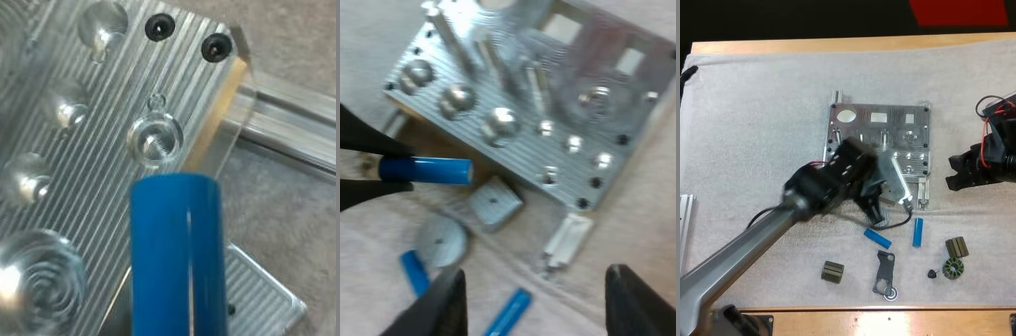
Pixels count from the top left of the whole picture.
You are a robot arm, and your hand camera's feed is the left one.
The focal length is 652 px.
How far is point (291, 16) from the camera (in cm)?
27.8
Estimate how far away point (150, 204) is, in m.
0.095
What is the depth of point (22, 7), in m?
0.240
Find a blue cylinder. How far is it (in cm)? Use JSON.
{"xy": [178, 298], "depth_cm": 9.1}
